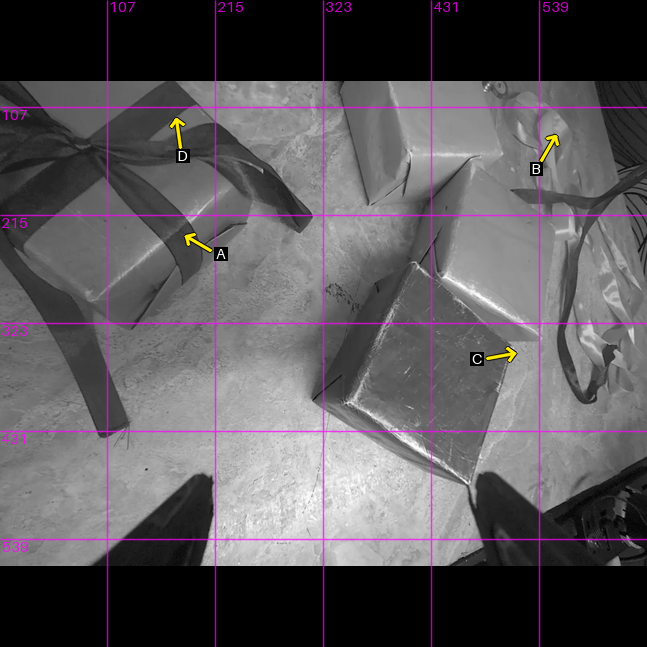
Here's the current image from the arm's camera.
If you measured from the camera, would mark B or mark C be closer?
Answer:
Mark C.
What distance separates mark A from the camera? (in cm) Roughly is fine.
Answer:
Approx. 18 centimeters.
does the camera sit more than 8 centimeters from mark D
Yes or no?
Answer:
Yes.
